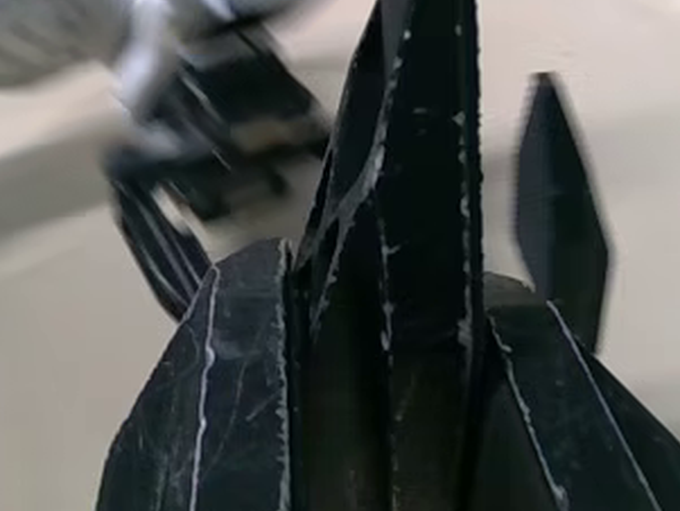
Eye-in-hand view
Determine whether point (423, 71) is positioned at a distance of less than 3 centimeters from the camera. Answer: no
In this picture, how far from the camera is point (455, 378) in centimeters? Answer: Maybe 7.2 centimeters.
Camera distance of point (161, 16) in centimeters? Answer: Roughly 30.8 centimeters from the viewpoint.
